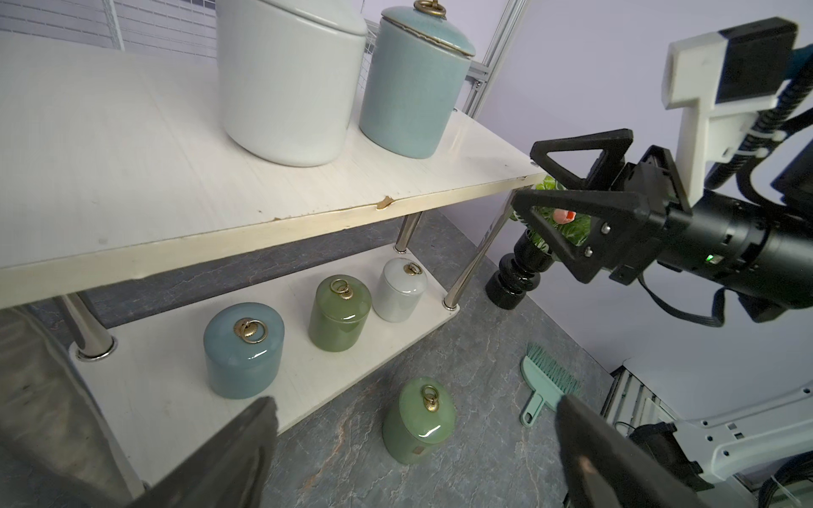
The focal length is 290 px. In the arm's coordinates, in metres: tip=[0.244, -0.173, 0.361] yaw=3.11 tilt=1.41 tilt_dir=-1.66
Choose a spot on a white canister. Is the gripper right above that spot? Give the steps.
White canister: pixel (289, 45)
Spot straight below the gripper: below the image
Error right in the image ≈ -0.084 m
Error up in the image ≈ 0.112 m
Image right, in the arm's axes = (cos(yaw), sin(yaw)) = (cos(3.11), sin(3.11)) = (-1.000, 0.032)
Image up, in the arm's axes = (-sin(yaw), cos(yaw)) = (-0.032, -1.000)
Move = error right * image right + error up * image up = -0.084 * (-1.000, 0.032) + 0.112 * (-0.032, -1.000) = (0.080, -0.115) m
Target = tip + move = (0.244, -0.173) + (0.080, -0.115) = (0.324, -0.288) m
Distance to move = sqrt(0.080^2 + (-0.115)^2) = 0.140 m
Lined up (within 0.02 m)? 0.140 >= 0.02, so no
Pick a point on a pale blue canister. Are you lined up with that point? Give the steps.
Pale blue canister: pixel (244, 334)
Spot straight below the gripper: below the image
Error right in the image ≈ -0.112 m
Error up in the image ≈ 0.140 m
Image right, in the arm's axes = (cos(yaw), sin(yaw)) = (cos(3.11), sin(3.11)) = (-1.000, 0.032)
Image up, in the arm's axes = (-sin(yaw), cos(yaw)) = (-0.032, -1.000)
Move = error right * image right + error up * image up = -0.112 * (-1.000, 0.032) + 0.140 * (-0.032, -1.000) = (0.108, -0.144) m
Target = tip + move = (0.244, -0.173) + (0.108, -0.144) = (0.352, -0.317) m
Distance to move = sqrt(0.108^2 + (-0.144)^2) = 0.180 m
Lined up (within 0.02 m)? 0.180 >= 0.02, so no
